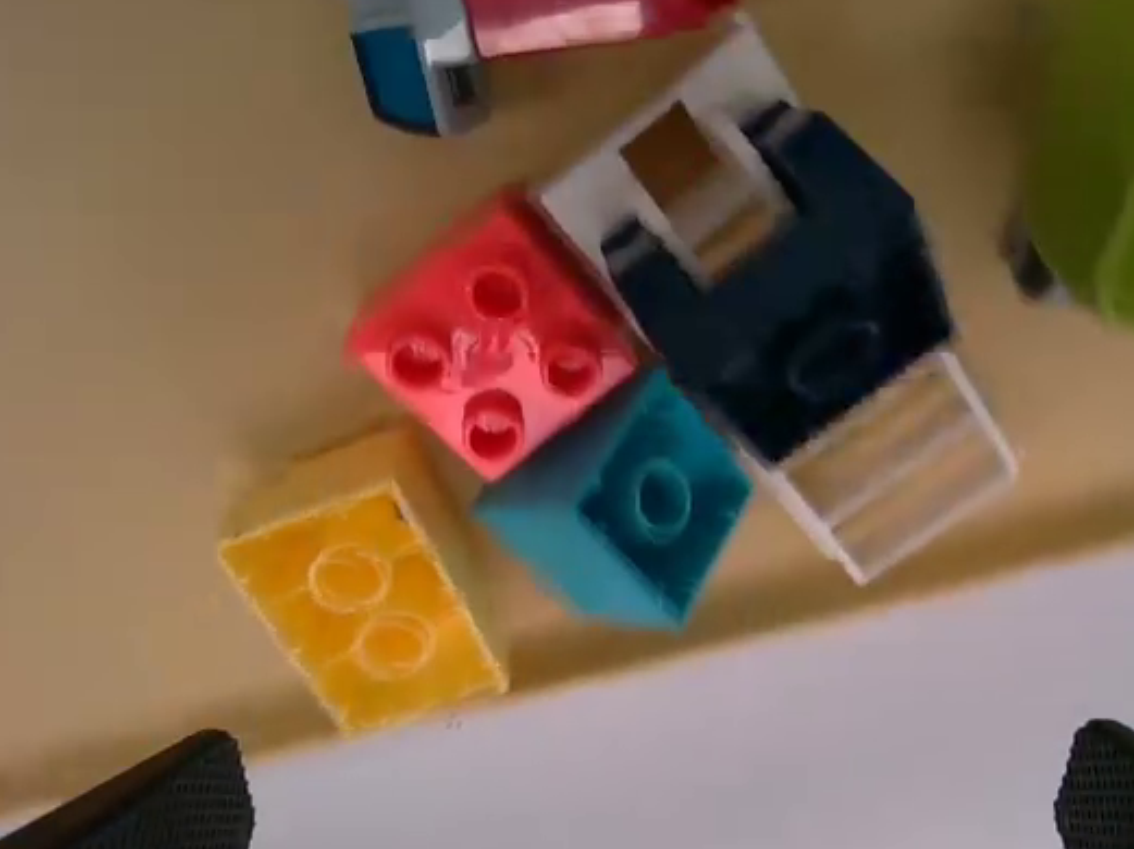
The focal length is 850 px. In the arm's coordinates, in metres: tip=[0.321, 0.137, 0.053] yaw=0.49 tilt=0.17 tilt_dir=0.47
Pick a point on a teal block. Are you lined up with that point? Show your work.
Teal block: at (623, 512)
Where the gripper would land: (604, 542)
Gap right in the image ≈ 0.004 m
Gap up in the image ≈ 0.001 m
Image right, in the arm's axes = (cos(yaw), sin(yaw)) = (cos(0.49), sin(0.49)) = (0.882, 0.471)
Image up, in the arm's axes = (-sin(yaw), cos(yaw)) = (-0.471, 0.882)
Move = gap right × image right + gap up × image up = 0.004 × (0.882, 0.471) + 0.001 × (-0.471, 0.882) = (0.003, 0.003) m
Target = tip + move = (0.321, 0.137) + (0.003, 0.003) = (0.324, 0.140) m
Distance to move = √(0.003² + 0.003²) = 0.004 m
Lined up (within 0.02 m)? 0.004 < 0.02, so yes
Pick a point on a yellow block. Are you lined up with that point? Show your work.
Yellow block: at (347, 549)
Where the gripper would land: (604, 542)
Gap right in the image ≈ -0.043 m
Gap up in the image ≈ -0.003 m
Image right, in the arm's axes = (cos(yaw), sin(yaw)) = (cos(0.49), sin(0.49)) = (0.882, 0.471)
Image up, in the arm's axes = (-sin(yaw), cos(yaw)) = (-0.471, 0.882)
Move = gap right × image right + gap up × image up = -0.043 × (0.882, 0.471) + (-0.003) × (-0.471, 0.882) = (-0.037, -0.023) m
Target = tip + move = (0.321, 0.137) + (-0.037, -0.023) = (0.284, 0.114) m
Distance to move = √((-0.037)² + (-0.023)²) = 0.044 m
Lined up (within 0.02 m)? 0.044 ≥ 0.02, so no
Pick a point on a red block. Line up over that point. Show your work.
Red block: at (492, 338)
Where the gripper would land: (604, 542)
Gap right in the image ≈ -0.015 m
Gap up in the image ≈ 0.034 m
Image right, in the arm's axes = (cos(yaw), sin(yaw)) = (cos(0.49), sin(0.49)) = (0.882, 0.471)
Image up, in the arm's axes = (-sin(yaw), cos(yaw)) = (-0.471, 0.882)
Move = gap right × image right + gap up × image up = -0.015 × (0.882, 0.471) + 0.034 × (-0.471, 0.882) = (-0.029, 0.023) m
Target = tip + move = (0.321, 0.137) + (-0.029, 0.023) = (0.292, 0.160) m
Distance to move = √((-0.029)² + 0.023²) = 0.037 m
Lined up already (within 0.02 m)? 0.037 ≥ 0.02, so no
